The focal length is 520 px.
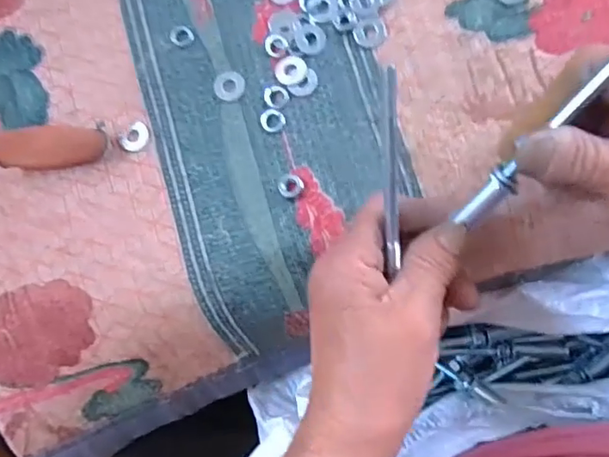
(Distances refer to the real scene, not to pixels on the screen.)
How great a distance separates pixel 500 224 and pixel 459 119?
0.208 ft

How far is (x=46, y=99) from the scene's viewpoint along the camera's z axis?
32.7 centimetres

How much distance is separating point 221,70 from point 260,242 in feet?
0.358

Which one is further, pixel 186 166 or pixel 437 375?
pixel 437 375

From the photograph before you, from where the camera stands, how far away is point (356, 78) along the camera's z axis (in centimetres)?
31.0

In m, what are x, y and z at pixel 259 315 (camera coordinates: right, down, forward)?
(-0.027, 0.052, 0.314)

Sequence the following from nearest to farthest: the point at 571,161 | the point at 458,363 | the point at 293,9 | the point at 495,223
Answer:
the point at 571,161 → the point at 495,223 → the point at 293,9 → the point at 458,363

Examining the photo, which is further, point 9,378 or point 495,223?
point 9,378

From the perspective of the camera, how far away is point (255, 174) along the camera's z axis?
1.014 feet

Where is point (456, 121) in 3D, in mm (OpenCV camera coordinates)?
(86, -61, 297)

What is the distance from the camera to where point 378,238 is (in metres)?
0.237

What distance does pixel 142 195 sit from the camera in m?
0.317

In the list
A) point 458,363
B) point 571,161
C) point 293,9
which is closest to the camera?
point 571,161

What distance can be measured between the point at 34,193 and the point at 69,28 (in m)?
0.106

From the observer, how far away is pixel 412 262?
0.241m

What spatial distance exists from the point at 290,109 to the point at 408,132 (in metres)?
0.071

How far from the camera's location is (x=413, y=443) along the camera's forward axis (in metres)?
0.340

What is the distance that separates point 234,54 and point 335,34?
2.47 inches

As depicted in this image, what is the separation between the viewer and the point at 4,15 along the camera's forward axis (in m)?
0.342

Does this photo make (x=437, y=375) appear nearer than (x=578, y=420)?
No

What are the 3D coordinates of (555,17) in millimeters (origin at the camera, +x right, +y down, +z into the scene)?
(144, -121, 300)

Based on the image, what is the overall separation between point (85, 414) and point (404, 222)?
23.8 centimetres

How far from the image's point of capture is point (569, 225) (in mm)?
288
